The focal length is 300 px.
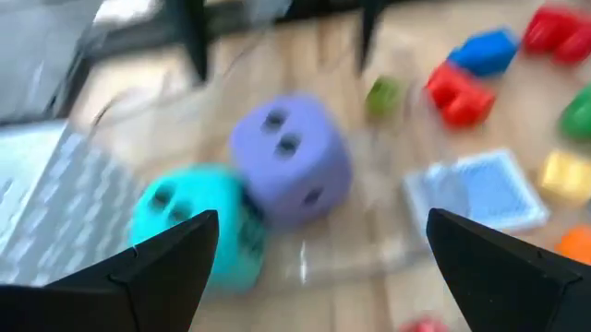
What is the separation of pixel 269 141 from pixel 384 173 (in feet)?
0.40

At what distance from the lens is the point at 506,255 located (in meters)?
0.07

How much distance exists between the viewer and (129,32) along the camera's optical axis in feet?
1.52

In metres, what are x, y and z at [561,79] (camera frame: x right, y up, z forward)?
(0.269, 0.091, 0.301)

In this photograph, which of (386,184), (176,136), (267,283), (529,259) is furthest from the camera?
(176,136)

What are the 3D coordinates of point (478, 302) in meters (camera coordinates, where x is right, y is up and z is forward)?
(0.049, -0.036, 0.080)

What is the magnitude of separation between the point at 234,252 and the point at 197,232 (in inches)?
4.72

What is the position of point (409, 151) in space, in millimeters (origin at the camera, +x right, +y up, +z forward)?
(109, 17, 292)

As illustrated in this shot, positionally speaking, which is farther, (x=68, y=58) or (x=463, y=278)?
(x=68, y=58)

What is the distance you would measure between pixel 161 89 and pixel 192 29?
0.31m

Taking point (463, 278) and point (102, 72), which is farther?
point (102, 72)

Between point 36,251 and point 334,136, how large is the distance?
0.22 metres

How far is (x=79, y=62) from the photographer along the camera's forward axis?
45.4 centimetres

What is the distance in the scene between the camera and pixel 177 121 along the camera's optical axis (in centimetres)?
37.4

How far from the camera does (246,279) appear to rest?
0.23m

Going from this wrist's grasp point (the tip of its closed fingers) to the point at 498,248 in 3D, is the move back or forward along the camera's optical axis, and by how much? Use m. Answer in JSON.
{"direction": "back", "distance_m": 0.036}

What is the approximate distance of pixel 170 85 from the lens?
411 mm

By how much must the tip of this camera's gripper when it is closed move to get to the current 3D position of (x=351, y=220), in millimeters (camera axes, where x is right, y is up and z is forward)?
(38, -28, 160)

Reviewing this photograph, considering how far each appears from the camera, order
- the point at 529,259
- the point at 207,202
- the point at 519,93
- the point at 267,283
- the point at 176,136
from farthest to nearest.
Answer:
the point at 176,136 > the point at 519,93 > the point at 267,283 > the point at 207,202 > the point at 529,259

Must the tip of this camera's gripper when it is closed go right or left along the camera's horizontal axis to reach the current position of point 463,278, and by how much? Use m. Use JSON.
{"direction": "right", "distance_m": 0.038}

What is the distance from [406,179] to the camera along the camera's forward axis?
27.9 cm

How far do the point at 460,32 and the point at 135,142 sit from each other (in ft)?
1.38

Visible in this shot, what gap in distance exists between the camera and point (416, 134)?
0.984 ft

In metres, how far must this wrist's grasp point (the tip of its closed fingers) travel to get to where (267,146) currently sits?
0.12

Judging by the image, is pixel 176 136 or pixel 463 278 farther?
pixel 176 136

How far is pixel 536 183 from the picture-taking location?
0.25 metres
